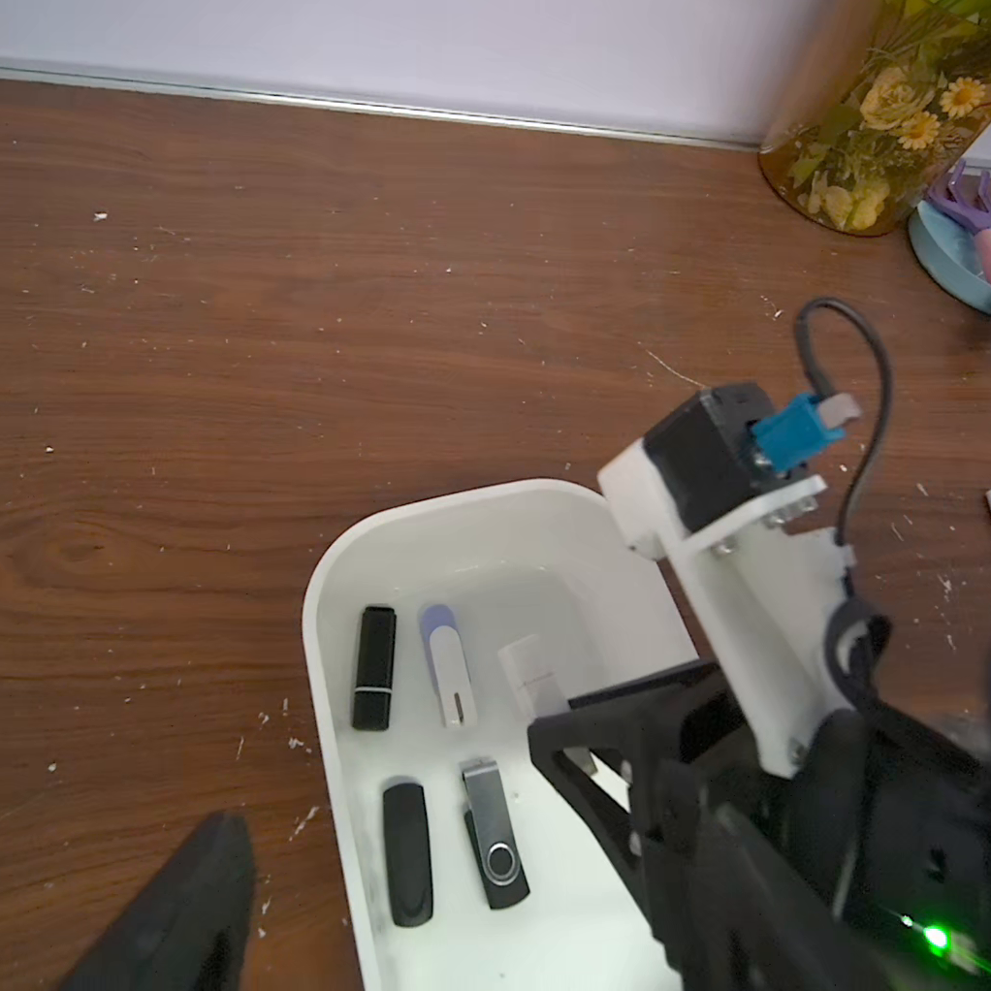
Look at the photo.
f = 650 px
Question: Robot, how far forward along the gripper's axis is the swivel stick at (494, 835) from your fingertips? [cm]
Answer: Estimated 12.4 cm.

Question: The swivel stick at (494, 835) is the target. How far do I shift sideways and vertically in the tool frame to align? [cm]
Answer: The gripper should go 0.7 cm to the right and 19.0 cm down.

